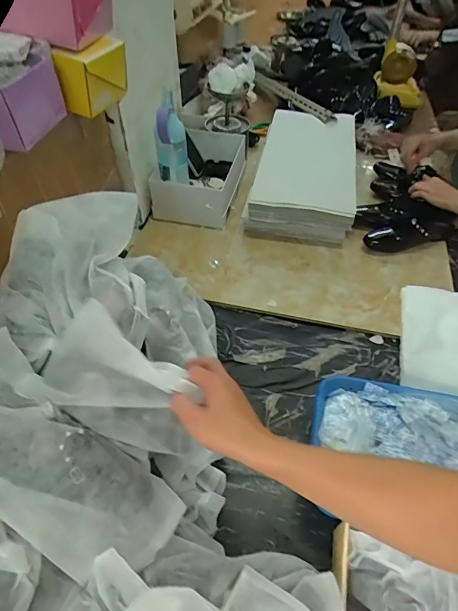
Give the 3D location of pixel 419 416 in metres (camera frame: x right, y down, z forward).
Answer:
(0.324, 0.188, 0.685)

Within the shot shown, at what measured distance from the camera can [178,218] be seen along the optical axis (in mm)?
1139

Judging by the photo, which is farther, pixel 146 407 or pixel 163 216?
pixel 163 216

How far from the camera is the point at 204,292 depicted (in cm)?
96.0

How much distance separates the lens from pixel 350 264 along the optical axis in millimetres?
1043

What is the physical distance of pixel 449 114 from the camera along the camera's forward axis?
2.22 metres

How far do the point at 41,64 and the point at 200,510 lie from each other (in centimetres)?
72.1

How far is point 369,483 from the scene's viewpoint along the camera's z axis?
15.60 inches

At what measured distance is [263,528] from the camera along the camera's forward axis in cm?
64.9

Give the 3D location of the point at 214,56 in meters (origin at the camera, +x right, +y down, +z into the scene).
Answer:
(-0.068, -1.161, 1.886)

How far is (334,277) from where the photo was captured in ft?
3.36

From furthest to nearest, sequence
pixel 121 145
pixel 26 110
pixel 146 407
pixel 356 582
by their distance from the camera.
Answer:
pixel 121 145 > pixel 26 110 > pixel 356 582 > pixel 146 407

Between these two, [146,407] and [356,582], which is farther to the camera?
[356,582]

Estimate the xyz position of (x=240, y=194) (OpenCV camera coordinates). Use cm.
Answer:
(3.6, -34.7, 126.3)

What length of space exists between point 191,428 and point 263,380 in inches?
15.75

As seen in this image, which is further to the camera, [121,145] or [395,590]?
[121,145]

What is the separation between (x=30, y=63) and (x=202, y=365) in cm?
51.2

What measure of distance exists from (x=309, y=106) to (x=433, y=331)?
98.7 cm

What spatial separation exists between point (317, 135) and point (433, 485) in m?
1.18

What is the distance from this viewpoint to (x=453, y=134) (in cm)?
112.5

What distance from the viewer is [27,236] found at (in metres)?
0.60

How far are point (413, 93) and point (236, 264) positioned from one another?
1.29m

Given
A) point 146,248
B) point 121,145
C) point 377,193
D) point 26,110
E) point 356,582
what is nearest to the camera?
point 356,582
